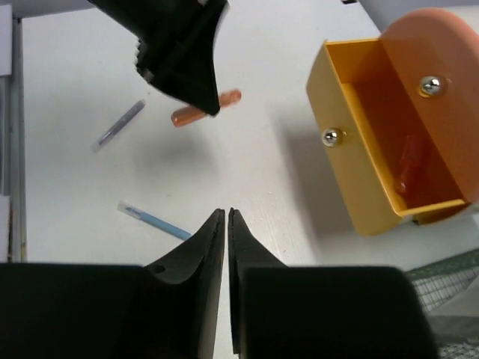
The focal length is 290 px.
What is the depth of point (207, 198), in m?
0.44
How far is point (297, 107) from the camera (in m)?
0.52
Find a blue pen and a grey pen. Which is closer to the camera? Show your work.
Blue pen: pixel (132, 211), depth: about 42.6 cm
Grey pen: pixel (133, 111), depth: about 49.3 cm
Depths: 42.6 < 49.3
Answer: blue pen
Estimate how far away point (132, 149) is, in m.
0.47
